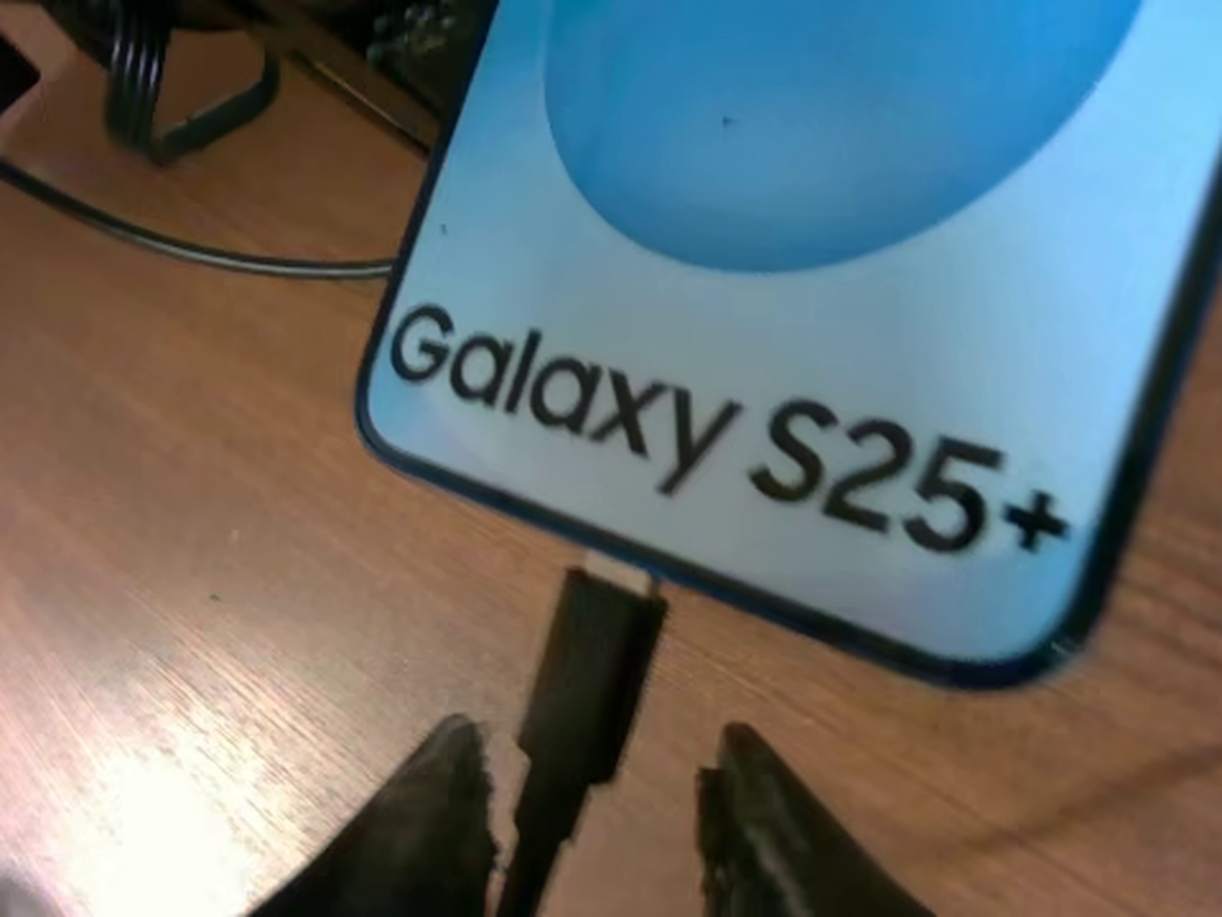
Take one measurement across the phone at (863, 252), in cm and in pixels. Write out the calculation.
Actual span: about 7.5 cm
Opposite edges: (450, 109), (1184, 363)
Apparent span = sqrt((1184 - 450)^2 + (363 - 109)^2) = 777 px
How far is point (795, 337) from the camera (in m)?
0.070
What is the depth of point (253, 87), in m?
0.548
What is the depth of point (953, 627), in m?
0.061
